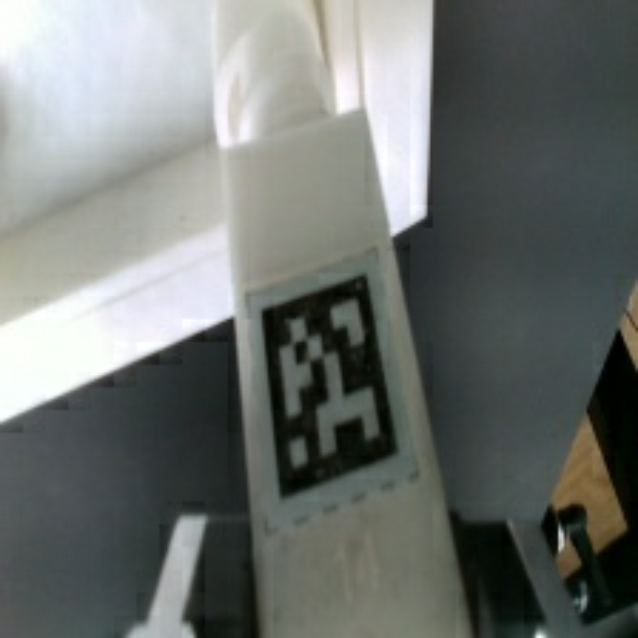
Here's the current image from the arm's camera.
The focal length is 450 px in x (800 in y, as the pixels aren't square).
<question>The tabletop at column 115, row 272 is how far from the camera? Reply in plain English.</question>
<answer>The z-distance from the camera to the tabletop at column 115, row 272 is 150mm.</answer>
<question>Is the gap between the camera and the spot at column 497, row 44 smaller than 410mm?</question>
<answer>Yes</answer>
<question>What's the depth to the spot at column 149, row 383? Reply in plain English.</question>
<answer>The spot at column 149, row 383 lies at roughly 230mm from the camera.</answer>
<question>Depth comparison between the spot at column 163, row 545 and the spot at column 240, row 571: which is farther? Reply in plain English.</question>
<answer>Given the spot at column 163, row 545 and the spot at column 240, row 571, the farther one from the lens is the spot at column 163, row 545.</answer>
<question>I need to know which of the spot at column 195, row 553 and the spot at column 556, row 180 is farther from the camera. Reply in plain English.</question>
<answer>Between the spot at column 195, row 553 and the spot at column 556, row 180, the more distant from the lens is the spot at column 556, row 180.</answer>
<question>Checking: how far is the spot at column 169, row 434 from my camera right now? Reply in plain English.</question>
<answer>The depth at the spot at column 169, row 434 is 255mm.</answer>
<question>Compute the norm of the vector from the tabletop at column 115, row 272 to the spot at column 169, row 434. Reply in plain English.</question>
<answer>Taking depth into account, the tabletop at column 115, row 272 and the spot at column 169, row 434 are 115mm apart.</answer>
